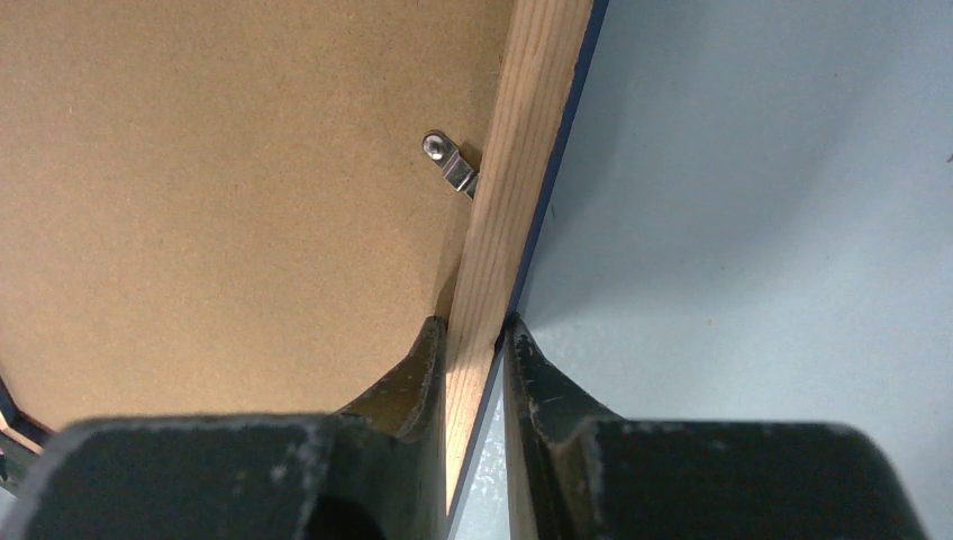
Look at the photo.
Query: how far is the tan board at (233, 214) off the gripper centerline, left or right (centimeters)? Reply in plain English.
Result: Taken left-right from the claw, the tan board at (233, 214) is located 8.5 centimeters left.
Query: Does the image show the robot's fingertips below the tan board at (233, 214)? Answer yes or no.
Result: Yes.
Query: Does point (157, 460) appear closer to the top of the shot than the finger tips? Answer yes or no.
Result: No.
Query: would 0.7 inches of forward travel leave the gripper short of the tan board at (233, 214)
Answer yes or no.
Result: Yes.
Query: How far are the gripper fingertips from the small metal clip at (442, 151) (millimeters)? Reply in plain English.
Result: Measured at the fingertips, my distance to the small metal clip at (442, 151) is 55 millimeters.
